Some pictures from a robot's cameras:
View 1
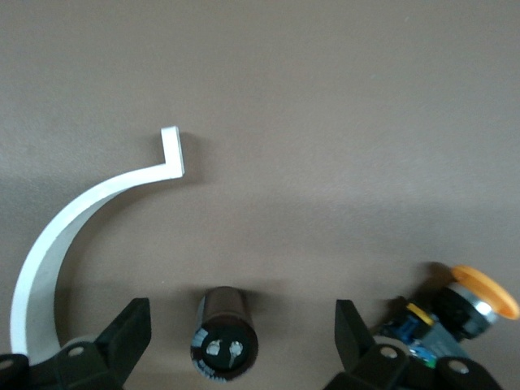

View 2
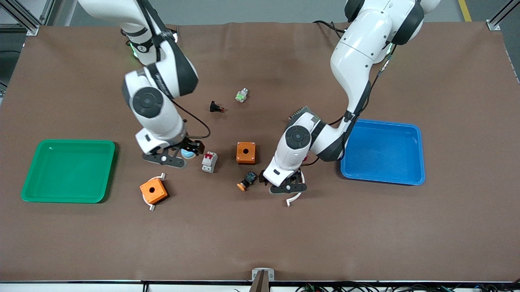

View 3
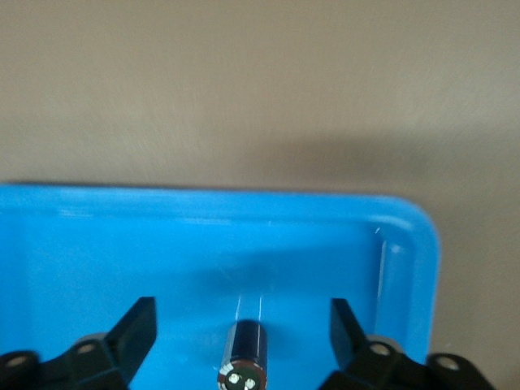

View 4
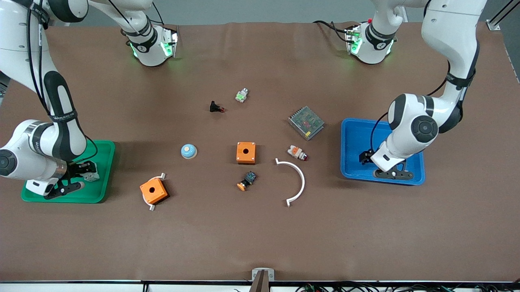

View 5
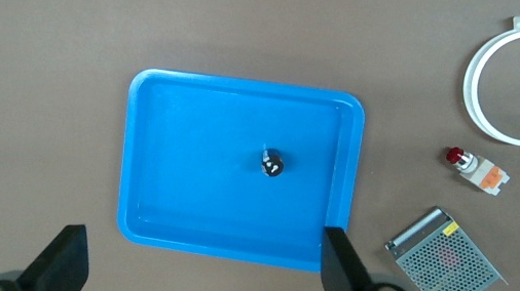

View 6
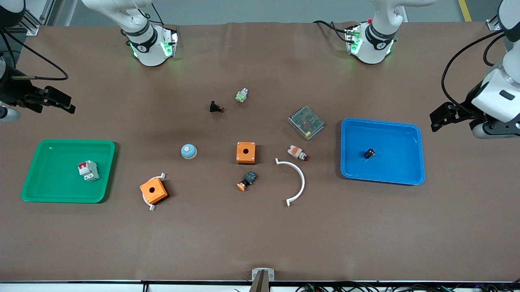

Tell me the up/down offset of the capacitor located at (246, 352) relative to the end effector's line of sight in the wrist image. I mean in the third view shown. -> down by 3.4 centimetres
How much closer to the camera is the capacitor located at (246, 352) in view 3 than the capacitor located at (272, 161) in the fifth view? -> 35.3 centimetres
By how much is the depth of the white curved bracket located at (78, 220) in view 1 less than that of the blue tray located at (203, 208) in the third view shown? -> 3.9 centimetres
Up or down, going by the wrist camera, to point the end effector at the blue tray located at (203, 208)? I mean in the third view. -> up
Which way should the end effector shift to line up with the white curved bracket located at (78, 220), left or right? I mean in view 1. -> left
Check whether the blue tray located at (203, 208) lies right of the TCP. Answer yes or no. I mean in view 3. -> no
